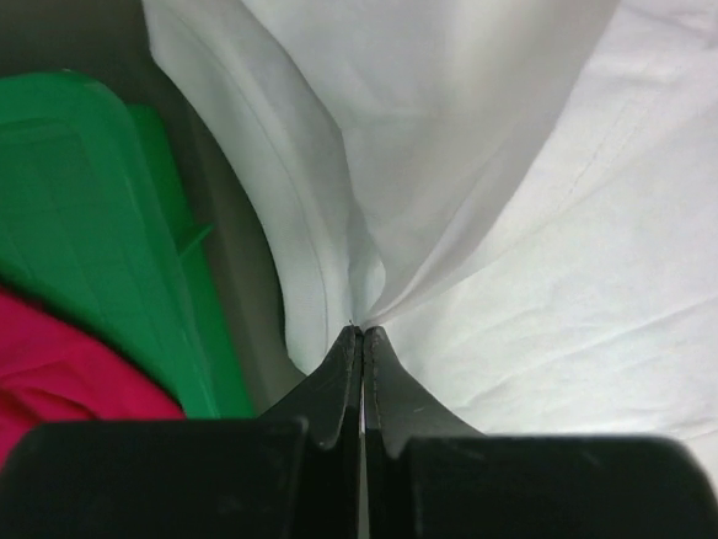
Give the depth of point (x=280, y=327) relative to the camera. 0.226 m.
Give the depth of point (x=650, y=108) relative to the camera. 0.174 m.
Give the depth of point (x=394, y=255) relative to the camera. 0.194 m.
